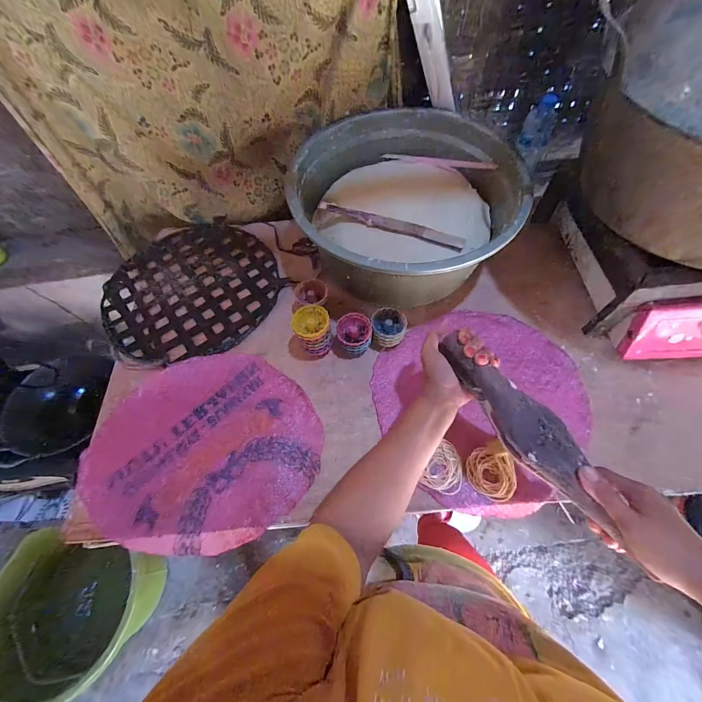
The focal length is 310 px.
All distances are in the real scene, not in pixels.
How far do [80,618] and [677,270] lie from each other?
2108 mm

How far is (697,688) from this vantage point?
0.972 metres

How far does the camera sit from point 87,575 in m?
1.223

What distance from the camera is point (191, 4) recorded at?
474 millimetres

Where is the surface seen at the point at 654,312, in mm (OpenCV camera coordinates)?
(471, -60, 477)

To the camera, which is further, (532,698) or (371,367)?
(371,367)

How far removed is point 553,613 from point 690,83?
1.491m

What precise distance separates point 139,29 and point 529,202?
680mm

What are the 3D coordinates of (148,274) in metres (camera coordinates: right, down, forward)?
(-0.455, -0.171, 0.691)

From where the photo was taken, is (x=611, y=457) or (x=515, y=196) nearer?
(x=611, y=457)

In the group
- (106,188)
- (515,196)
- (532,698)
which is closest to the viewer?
(532,698)

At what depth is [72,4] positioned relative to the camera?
17.89 inches

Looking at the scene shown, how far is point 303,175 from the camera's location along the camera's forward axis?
586mm

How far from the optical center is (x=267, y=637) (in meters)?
0.199

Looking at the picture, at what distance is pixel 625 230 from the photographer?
454mm

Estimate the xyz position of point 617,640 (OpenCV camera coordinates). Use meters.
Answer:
(0.914, 0.993, 1.056)

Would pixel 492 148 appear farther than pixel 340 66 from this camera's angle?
Yes

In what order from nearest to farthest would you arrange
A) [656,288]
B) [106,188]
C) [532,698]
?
[532,698]
[656,288]
[106,188]

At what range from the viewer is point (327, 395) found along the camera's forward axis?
0.536 metres

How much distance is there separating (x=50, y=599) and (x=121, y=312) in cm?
131.2

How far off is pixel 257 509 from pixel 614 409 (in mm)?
597

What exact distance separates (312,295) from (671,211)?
520 millimetres

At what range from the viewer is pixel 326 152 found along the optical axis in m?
0.622
